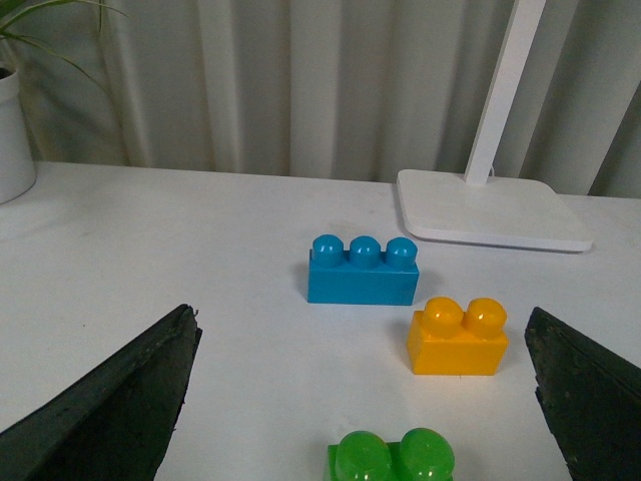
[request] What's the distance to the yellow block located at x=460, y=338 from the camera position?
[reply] Around 28.4 centimeters.
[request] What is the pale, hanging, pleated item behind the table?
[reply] A curtain
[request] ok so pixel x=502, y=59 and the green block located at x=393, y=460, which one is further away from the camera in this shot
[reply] Pixel x=502, y=59.
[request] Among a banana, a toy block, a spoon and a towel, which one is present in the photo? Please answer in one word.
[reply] Block
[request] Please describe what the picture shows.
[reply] Three toy blocks, coloured blue, orange and green, rest on a white table between two dark gripper fingers, with a white stand, a potted plant and a pale curtain in the background.
